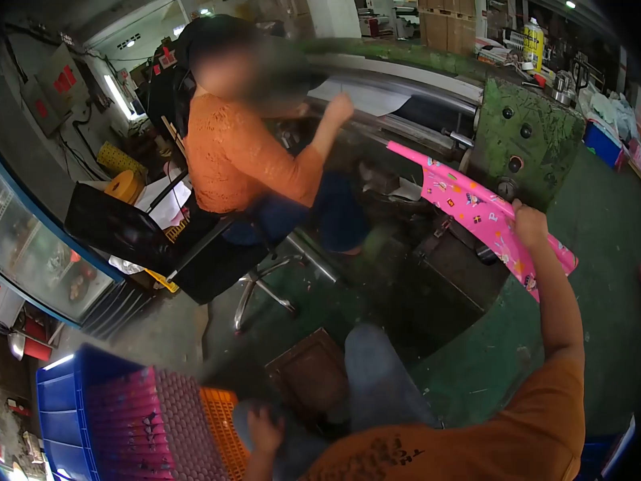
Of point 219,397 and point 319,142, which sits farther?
point 219,397

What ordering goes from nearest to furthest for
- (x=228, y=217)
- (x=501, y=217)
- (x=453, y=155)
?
(x=501, y=217)
(x=453, y=155)
(x=228, y=217)

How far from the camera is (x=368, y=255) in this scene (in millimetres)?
1055

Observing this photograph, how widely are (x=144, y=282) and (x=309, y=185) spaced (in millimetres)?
1383

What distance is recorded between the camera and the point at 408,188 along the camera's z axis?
4.506 feet

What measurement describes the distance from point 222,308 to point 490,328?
1.455 meters

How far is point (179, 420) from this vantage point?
468mm

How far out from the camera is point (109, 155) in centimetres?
185.8

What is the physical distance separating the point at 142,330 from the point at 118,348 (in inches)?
10.17

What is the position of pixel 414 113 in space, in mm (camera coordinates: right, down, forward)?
(398, -526, 875)

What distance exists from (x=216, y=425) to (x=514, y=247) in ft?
3.739

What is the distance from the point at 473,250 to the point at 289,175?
0.525m

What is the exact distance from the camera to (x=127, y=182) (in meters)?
1.504

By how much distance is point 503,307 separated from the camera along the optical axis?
1.044 metres

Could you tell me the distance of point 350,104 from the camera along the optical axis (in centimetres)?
63.9

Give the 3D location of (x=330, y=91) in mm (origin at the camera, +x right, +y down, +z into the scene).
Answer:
(52, -646, 923)

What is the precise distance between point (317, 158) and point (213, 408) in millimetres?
999

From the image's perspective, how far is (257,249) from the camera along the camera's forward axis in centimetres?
85.1

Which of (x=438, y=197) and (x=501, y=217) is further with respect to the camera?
(x=438, y=197)

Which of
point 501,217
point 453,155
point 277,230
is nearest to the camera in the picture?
point 501,217

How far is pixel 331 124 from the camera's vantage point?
61.7cm

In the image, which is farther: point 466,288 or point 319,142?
point 319,142

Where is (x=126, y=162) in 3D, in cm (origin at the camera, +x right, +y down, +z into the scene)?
(-223.5, -92.9, 209.9)
